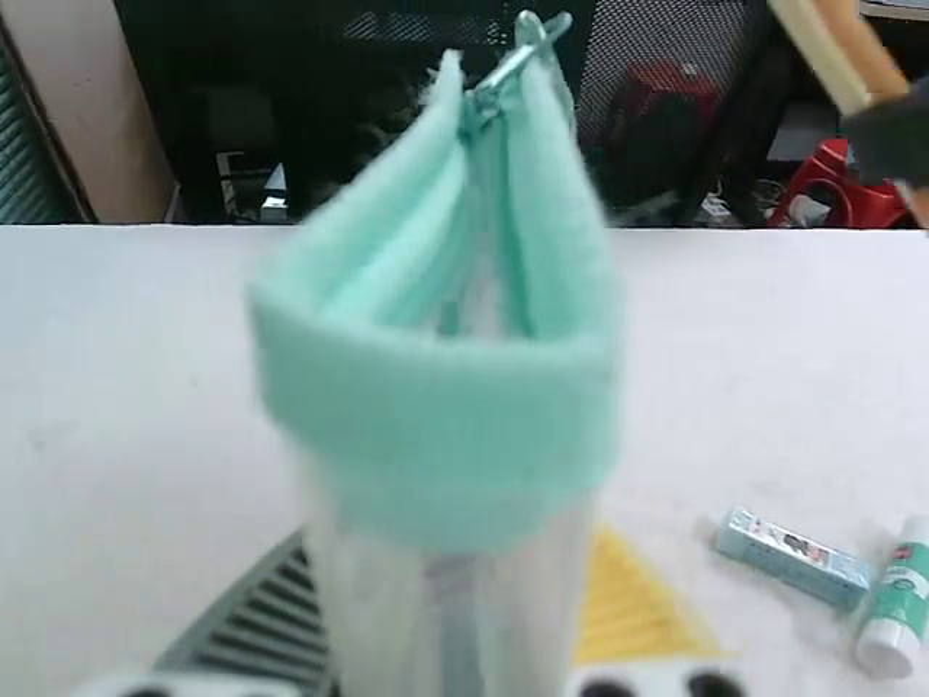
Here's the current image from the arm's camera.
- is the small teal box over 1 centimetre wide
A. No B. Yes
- B
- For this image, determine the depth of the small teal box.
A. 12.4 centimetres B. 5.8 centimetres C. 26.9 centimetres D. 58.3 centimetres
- C
